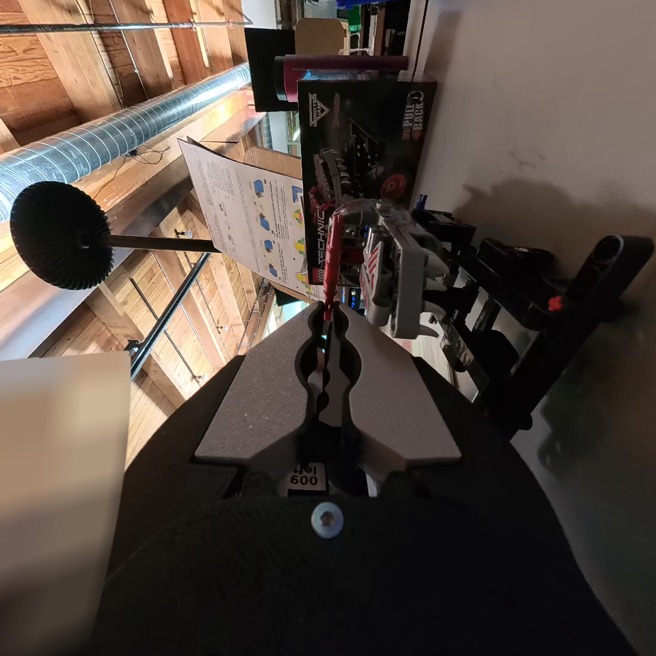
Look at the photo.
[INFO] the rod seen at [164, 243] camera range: 108.2cm
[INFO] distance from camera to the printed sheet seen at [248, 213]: 61.8cm
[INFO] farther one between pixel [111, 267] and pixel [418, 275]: pixel [111, 267]
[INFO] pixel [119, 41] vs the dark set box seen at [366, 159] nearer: the dark set box seen at [366, 159]
